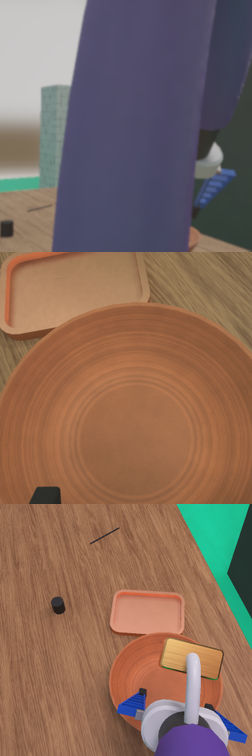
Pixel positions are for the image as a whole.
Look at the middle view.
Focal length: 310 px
How far to the left or right of where the gripper is pointing is the tray? [m]
Answer: That's 0.070 metres left.
Q: Based on the wrist camera image, which vertical direction must the end effector shift to point directly at the tray?
Answer: Nudge it up.
How far should the end effector advance along its axis to be level with the tray? [m]
Answer: Looks like 0.182 metres.
